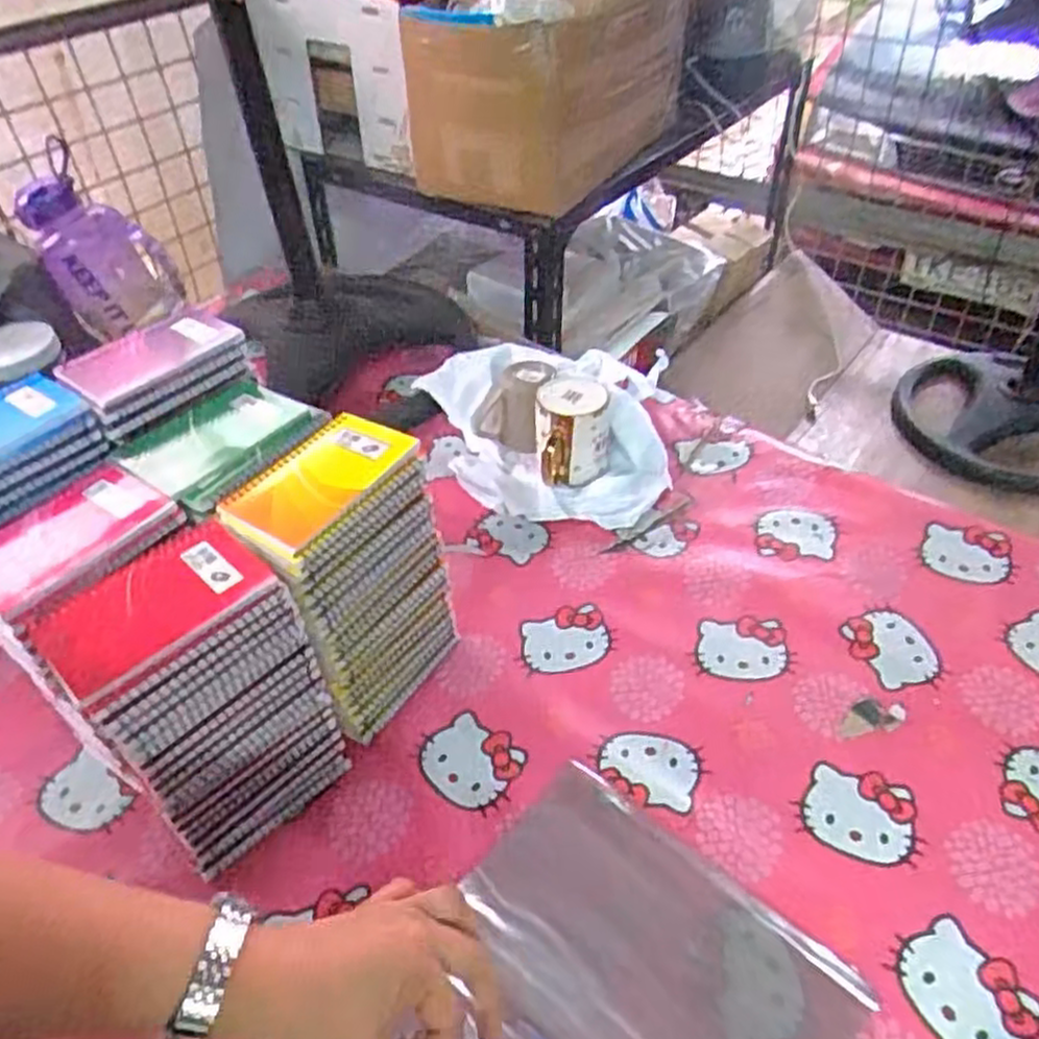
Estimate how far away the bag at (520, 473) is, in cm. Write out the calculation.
Edges: (413, 385), (657, 385)
Physical size: about 28.1 cm
Apparent size = 657 - 413 = 244 px
Focal length: about 800 px
Depth = focal length * physical size / apparent size = 800 * 28.1 / 244 = 92.1 cm
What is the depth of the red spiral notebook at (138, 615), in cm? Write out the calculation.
Edges: (48, 670), (246, 545)
Physical size: about 14.9 cm
Apparent size = sqrt((246 - 48)^2 + (670 - 545)^2) = 234 px
Depth = focal length * physical size / apparent size = 800 * 14.9 / 234 = 50.9 cm
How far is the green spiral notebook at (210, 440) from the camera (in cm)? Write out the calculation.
Edges: (117, 459), (328, 416)
Physical size: about 17.2 cm
Apparent size = sqrt((328 - 117)^2 + (459 - 416)^2) = 215 px
Depth = focal length * physical size / apparent size = 800 * 17.2 / 215 = 64.0 cm
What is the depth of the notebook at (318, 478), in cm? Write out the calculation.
Edges: (247, 542), (383, 425)
Physical size: about 13.2 cm
Apparent size = sqrt((383 - 247)^2 + (542 - 425)^2) = 179 px
Depth = focal length * physical size / apparent size = 800 * 13.2 / 179 = 59.0 cm
